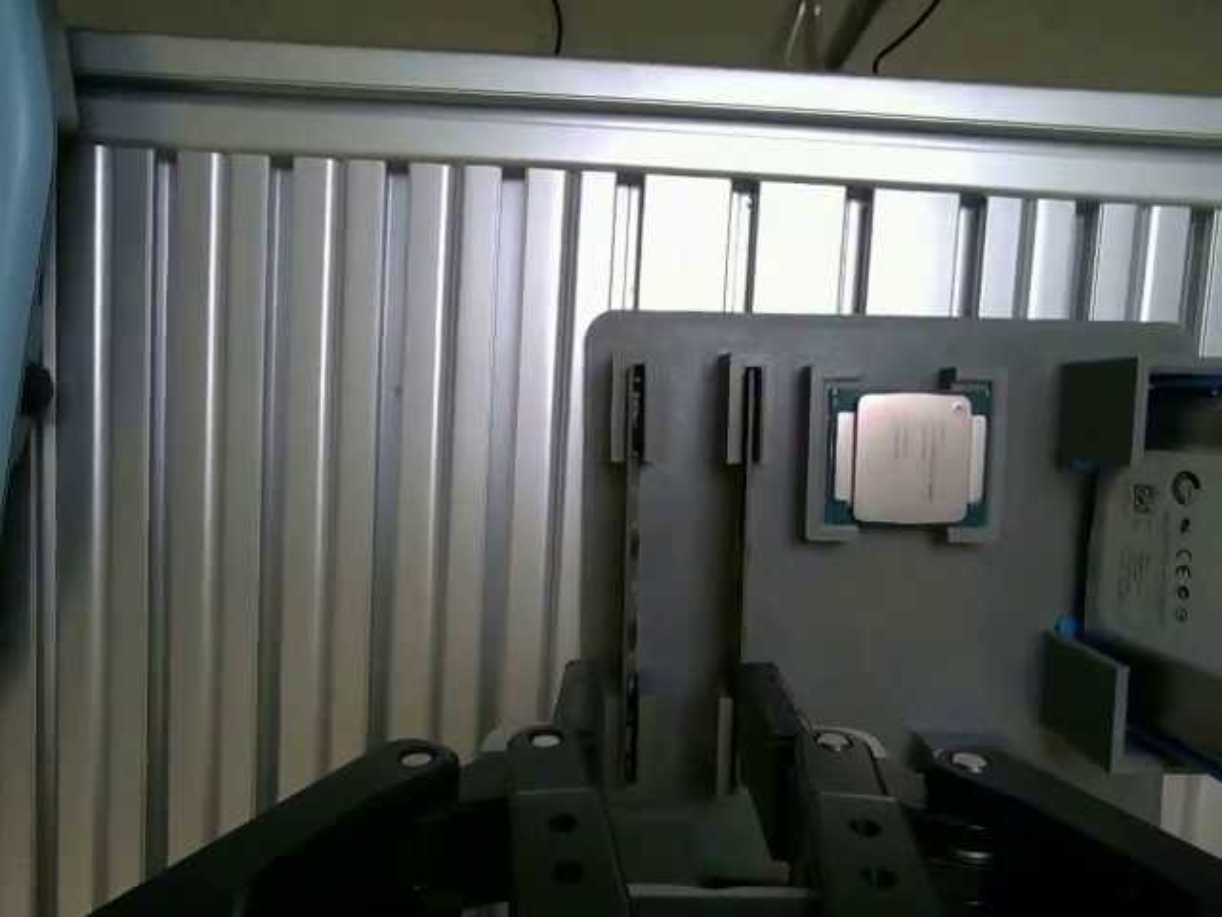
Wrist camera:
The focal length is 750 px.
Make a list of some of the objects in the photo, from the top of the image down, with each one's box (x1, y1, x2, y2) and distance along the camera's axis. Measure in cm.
gray plastic tray: [582, 313, 1193, 818]; 26.0 cm
silver computer processor: [852, 394, 981, 525]; 24.2 cm

